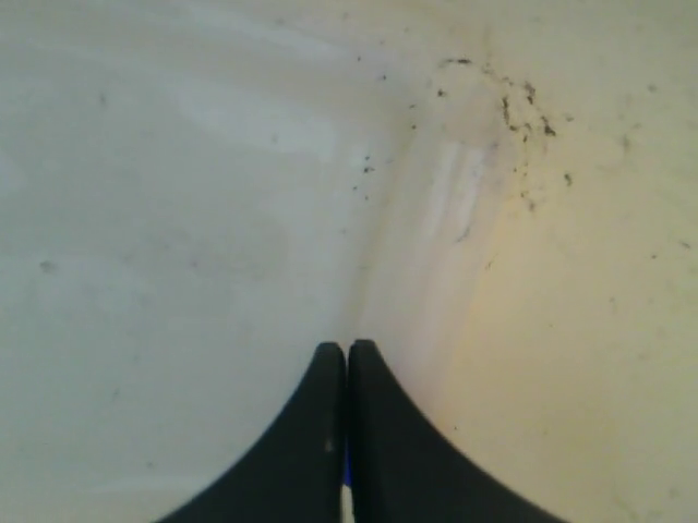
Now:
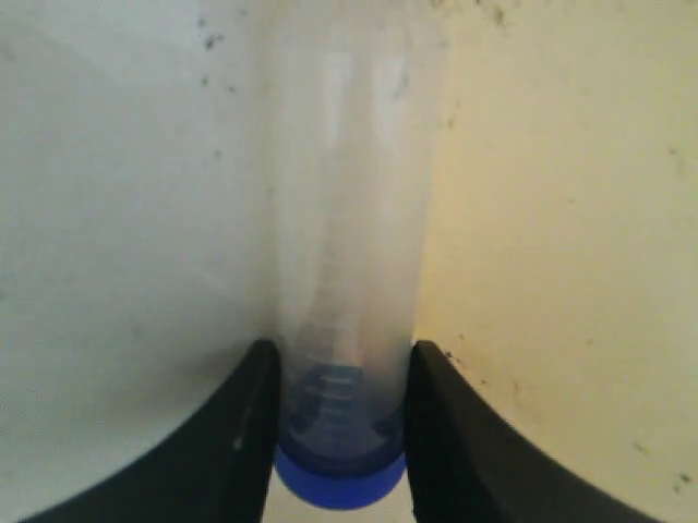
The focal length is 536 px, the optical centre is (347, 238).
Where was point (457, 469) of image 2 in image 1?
on the gripper
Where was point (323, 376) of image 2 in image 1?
moved
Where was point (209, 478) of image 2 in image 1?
on the gripper
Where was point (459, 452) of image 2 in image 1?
on the gripper
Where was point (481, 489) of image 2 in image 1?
on the gripper
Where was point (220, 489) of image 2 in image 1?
on the gripper
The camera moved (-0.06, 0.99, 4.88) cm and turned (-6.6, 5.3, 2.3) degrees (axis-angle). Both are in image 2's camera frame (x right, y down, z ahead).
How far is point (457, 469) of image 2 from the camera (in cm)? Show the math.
In image 1: it moves with the camera, so can't triangulate
Depth by eye ≈ 7.1 cm
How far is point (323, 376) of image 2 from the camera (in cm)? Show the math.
In image 1: it moved, so can't triangulate
Depth by eye ≈ 10.2 cm
